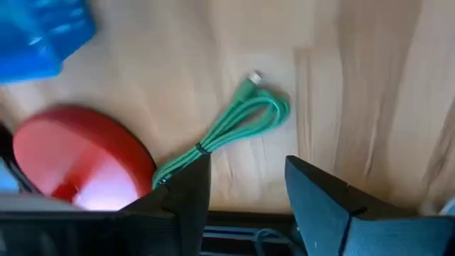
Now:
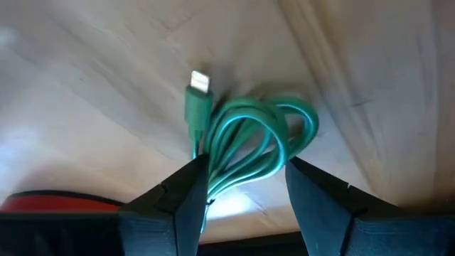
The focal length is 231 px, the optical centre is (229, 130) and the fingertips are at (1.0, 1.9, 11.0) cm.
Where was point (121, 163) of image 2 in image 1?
[169, 107]
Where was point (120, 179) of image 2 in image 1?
[157, 119]
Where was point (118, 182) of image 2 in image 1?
[153, 121]
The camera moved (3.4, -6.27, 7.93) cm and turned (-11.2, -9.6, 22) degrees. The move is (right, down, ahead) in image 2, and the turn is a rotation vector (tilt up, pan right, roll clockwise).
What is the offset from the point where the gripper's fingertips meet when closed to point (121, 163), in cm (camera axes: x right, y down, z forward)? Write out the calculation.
Same point in image 1: (169, 107)
Lens distortion: small
Without the rotation = (169, 107) rotated by (11.2, 9.6, -22) degrees = (194, 80)
Shift in y = 80 - 163 = -83 px
Pixels from centre = 80 - 130 = -50 px
Depth = (focal length * move down - pixels from centre * move ahead) / shift = (231 * (-6.27) - (-50) * 7.93) / (-83) = (-1448.37 - (-396.5)) / (-83) = -1051.87 / (-83) = 12.7 cm
Right of the camera = (x - centre x) * depth / focal length = (121 - 229) * 12.7 / 231 = -5.9 cm
Down from the camera = (y - centre y) * depth / focal length = (163 - 130) * 12.7 / 231 = 1.8 cm
Offset = (right, down, depth) - fingertips = (-5.9, 1.8, 12.7) - (1.0, 1.9, 11.0) = (-6.9, -0.1, 1.7) cm
Would closing now pinch that exact spot? no
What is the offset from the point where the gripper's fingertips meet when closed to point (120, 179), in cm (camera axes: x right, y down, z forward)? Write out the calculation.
Same point in image 1: (157, 119)
Lens distortion: small
Without the rotation = (157, 119) rotated by (11.2, 9.6, -22) degrees = (189, 95)
Shift in y = 95 - 179 = -84 px
Pixels from centre = 95 - 130 = -35 px
Depth = (focal length * move down - pixels from centre * move ahead) / shift = (231 * (-6.27) - (-35) * 7.93) / (-84) = (-1448.37 - (-277.55)) / (-84) = -1170.82 / (-84) = 13.9 cm
Right of the camera = (x - centre x) * depth / focal length = (120 - 229) * 13.9 / 231 = -6.6 cm
Down from the camera = (y - centre y) * depth / focal length = (179 - 130) * 13.9 / 231 = 2.9 cm
Offset = (right, down, depth) - fingertips = (-6.6, 2.9, 13.9) - (1.0, 1.9, 11.0) = (-7.6, 1.0, 2.9) cm
Would closing now pinch that exact spot? no
